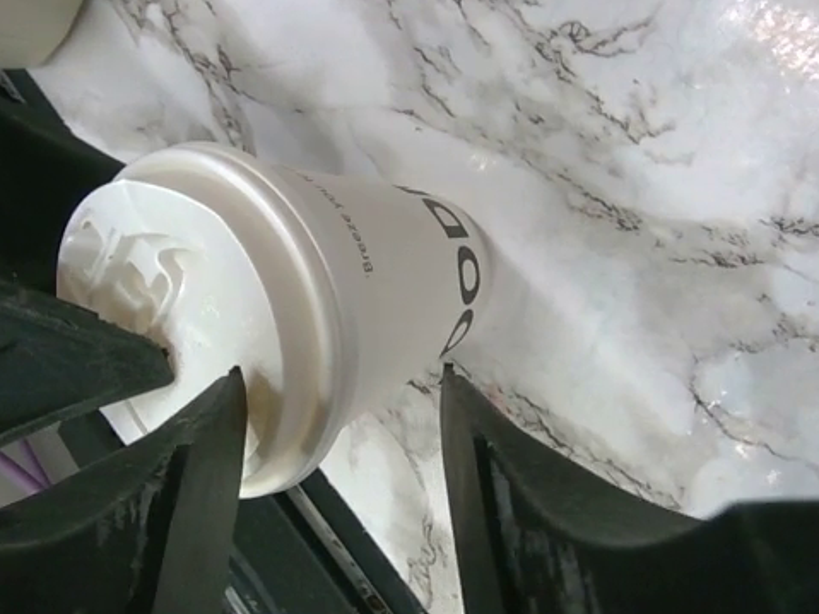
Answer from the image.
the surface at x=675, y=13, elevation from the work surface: 0.000m
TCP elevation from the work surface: 0.109m
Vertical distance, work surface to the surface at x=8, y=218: 0.103m
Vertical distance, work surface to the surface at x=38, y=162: 0.099m
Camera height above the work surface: 0.223m
